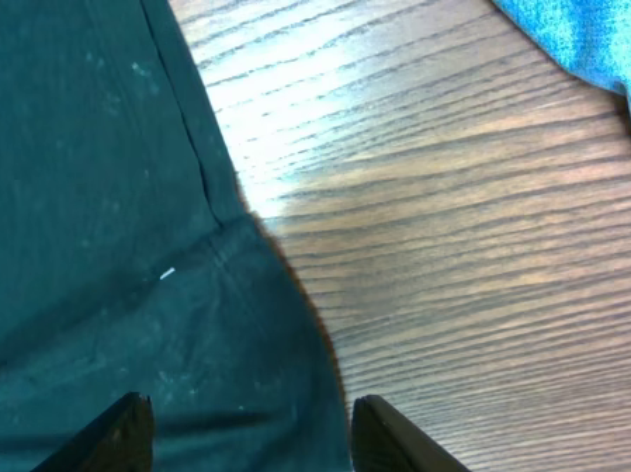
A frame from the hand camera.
Input: how far away is the blue denim garment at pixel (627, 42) from the camera in this shot
In inches, please.
Output: roughly 6.2 in
Input: Would the gripper have to move left or right to meet the blue denim garment?
Output: right
